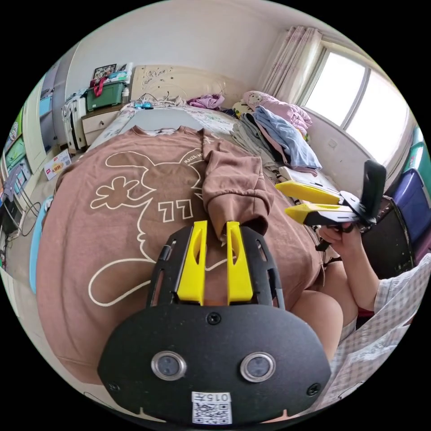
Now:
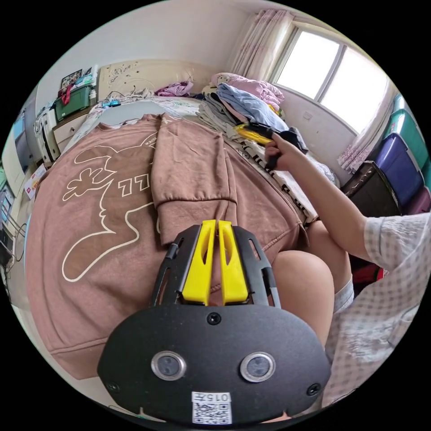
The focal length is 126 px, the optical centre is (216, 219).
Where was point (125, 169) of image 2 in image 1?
[165, 189]
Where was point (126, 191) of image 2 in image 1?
[168, 216]
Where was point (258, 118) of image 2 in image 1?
[292, 149]
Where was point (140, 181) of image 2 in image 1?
[182, 207]
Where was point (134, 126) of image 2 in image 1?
[171, 137]
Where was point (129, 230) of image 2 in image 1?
hidden
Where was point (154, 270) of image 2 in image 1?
hidden
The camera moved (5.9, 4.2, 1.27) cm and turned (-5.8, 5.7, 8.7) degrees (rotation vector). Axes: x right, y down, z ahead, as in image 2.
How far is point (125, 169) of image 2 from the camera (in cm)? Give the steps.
Match in image 1: (165, 189)
Lens distortion: too large to triangulate
Depth ≈ 23.4 cm
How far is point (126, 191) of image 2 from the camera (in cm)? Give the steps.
Match in image 1: (168, 216)
Lens distortion: too large to triangulate
Depth ≈ 20.3 cm
